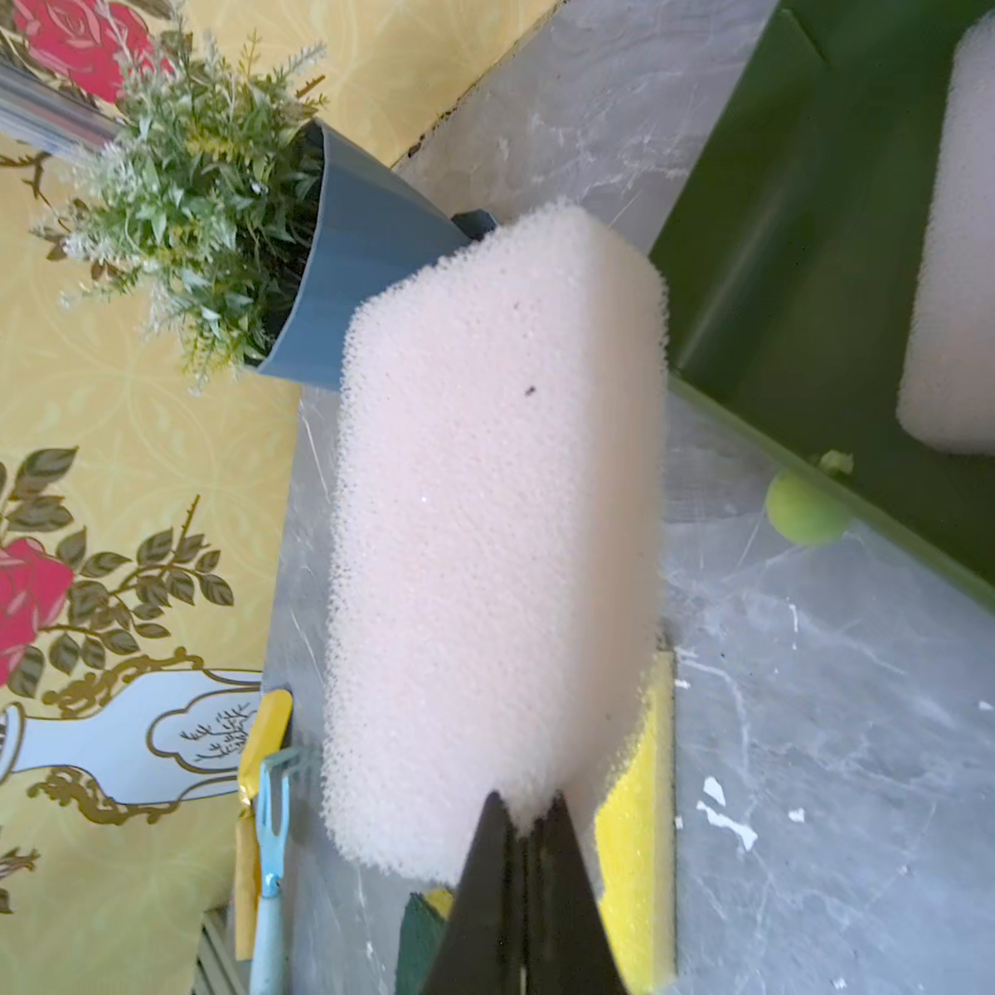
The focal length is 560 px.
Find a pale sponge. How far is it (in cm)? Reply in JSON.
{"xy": [504, 375], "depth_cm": 10.2}
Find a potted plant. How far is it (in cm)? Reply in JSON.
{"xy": [233, 209], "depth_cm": 27.1}
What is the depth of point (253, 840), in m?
0.465
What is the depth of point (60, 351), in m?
0.524
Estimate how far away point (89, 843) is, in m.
0.538
